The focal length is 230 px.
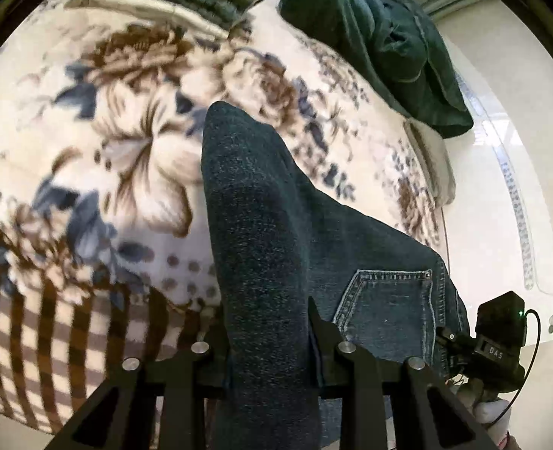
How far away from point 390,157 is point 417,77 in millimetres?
309

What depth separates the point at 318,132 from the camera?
0.32 m

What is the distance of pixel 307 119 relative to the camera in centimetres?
31.7

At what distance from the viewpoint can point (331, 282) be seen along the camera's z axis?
17.2 centimetres

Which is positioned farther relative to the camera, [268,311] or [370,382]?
[268,311]

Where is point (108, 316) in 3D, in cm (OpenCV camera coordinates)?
(-12.4, 6.5, 12.9)

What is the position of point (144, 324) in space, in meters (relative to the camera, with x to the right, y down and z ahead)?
(-0.100, 0.074, 0.143)

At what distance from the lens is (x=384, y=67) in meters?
0.46

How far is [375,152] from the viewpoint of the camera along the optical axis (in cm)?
41.8

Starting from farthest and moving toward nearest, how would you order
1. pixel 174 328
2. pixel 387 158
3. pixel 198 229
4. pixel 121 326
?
pixel 387 158
pixel 198 229
pixel 174 328
pixel 121 326

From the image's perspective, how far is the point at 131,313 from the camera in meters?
0.14

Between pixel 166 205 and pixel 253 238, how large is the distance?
121 mm

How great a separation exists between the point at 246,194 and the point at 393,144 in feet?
1.73

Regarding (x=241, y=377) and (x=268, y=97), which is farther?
(x=268, y=97)

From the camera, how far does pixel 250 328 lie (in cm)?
7.9

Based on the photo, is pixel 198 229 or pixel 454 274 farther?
pixel 454 274

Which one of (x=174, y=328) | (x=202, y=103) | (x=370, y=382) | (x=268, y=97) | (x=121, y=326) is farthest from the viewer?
(x=268, y=97)

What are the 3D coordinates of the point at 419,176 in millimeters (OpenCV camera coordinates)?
(407, -146, 565)

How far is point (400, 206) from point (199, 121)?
0.41 metres

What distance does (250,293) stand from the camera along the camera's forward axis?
0.08 m

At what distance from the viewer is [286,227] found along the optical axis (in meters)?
0.10

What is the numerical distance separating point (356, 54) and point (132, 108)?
53.9 cm

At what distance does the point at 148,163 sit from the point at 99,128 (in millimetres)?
62
